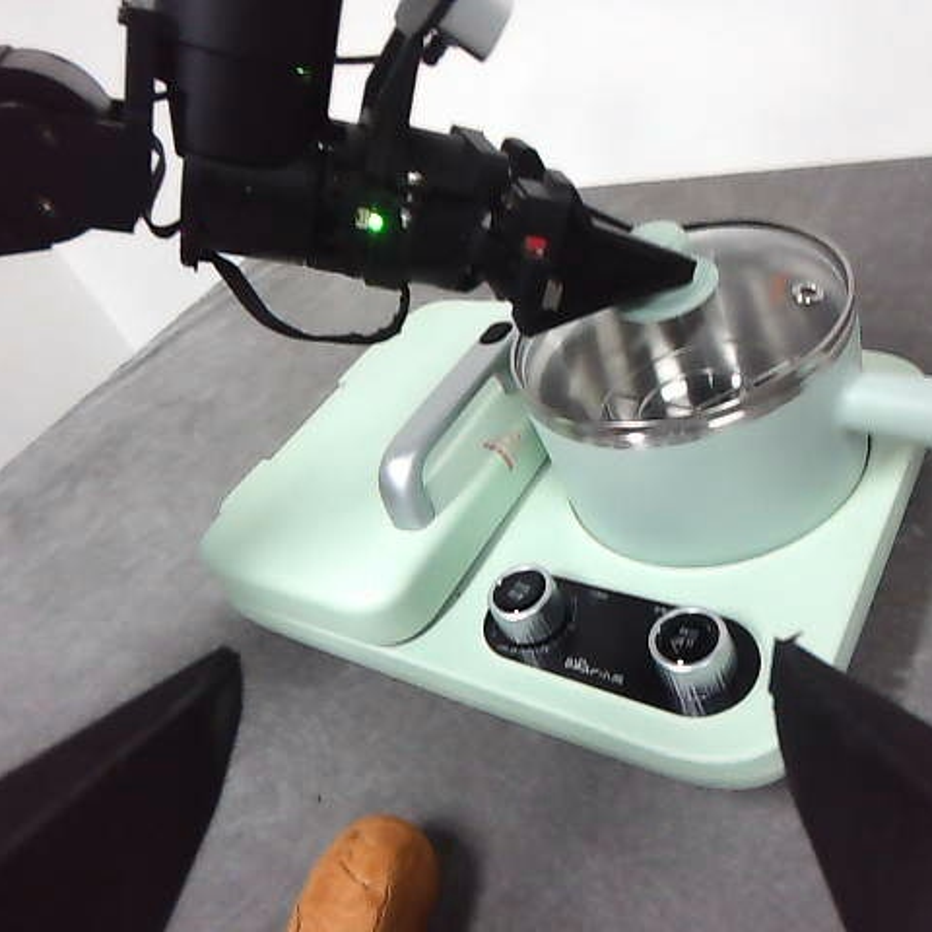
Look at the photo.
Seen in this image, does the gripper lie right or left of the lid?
left

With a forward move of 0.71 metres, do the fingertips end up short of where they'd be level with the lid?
No

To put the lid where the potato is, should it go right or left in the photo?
left

